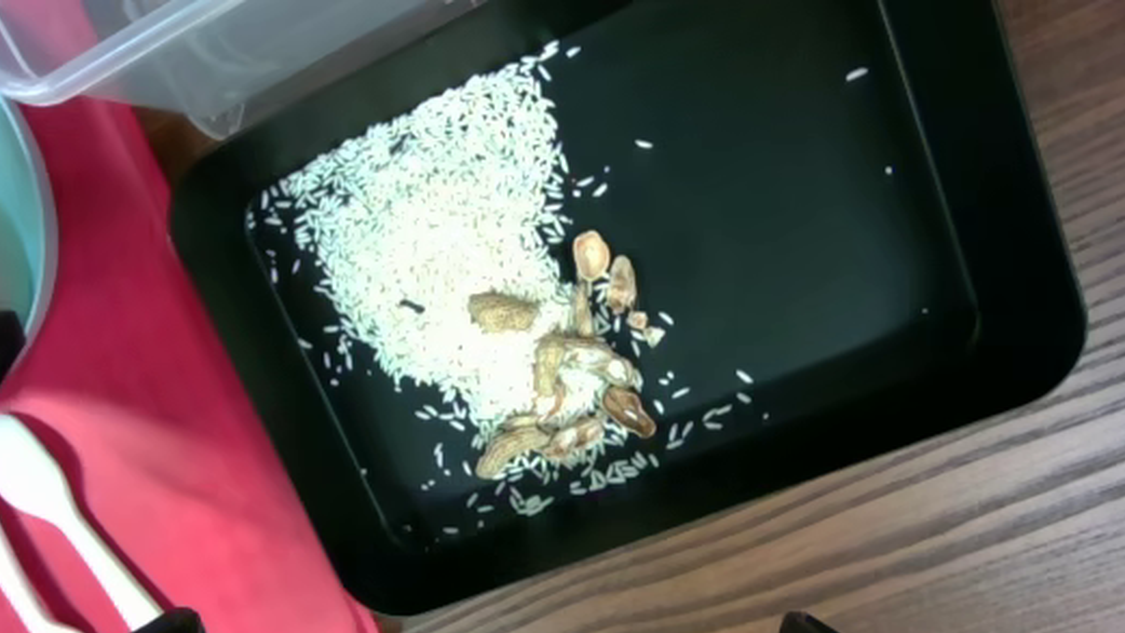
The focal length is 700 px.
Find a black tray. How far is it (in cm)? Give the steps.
Location: (832, 214)
Edges: (244, 384), (1022, 109)
Size in pixels = sqrt((1022 - 244)^2 + (384 - 109)^2) = 825 px
Physical size: about 27.0 cm
Depth = focal length * physical size / size in pixels = 700 * 27.0 / 825 = 22.9 cm
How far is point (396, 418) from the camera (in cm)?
29.1
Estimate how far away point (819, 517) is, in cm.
28.1
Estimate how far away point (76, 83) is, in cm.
17.8
